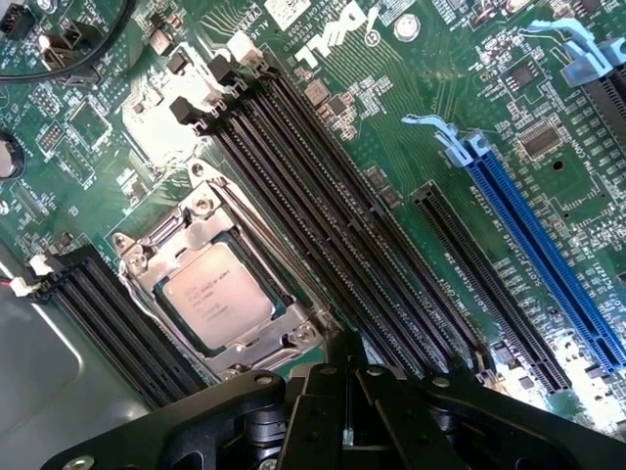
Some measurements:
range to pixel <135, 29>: 148 mm
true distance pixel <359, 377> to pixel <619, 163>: 108 mm
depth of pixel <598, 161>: 124 mm
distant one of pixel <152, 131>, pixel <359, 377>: pixel <152, 131>
